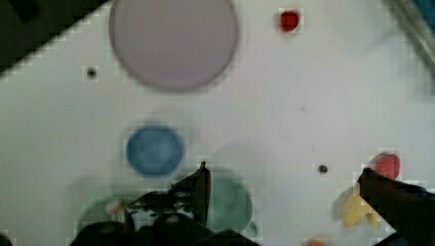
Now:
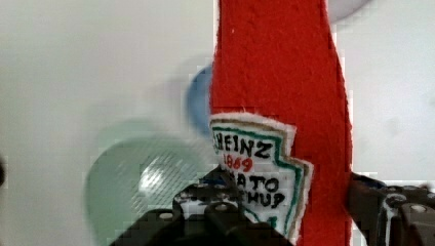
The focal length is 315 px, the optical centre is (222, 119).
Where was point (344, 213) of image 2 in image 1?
moved
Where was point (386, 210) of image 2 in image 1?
on the gripper
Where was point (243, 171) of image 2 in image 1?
moved
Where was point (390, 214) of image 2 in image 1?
on the gripper
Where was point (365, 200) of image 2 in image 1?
on the gripper
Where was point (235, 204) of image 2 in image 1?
on the gripper
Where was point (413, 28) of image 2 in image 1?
out of view
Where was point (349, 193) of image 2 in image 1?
on the gripper
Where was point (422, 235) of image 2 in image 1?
on the gripper
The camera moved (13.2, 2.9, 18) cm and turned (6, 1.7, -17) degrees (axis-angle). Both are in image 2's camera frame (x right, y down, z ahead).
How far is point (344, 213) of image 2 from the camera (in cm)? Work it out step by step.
Same point in image 1: it moved, so can't triangulate
Depth ≈ 15.1 cm
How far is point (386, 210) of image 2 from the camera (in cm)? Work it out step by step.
Same point in image 1: it moves with the camera, so can't triangulate
Depth ≈ 11.7 cm
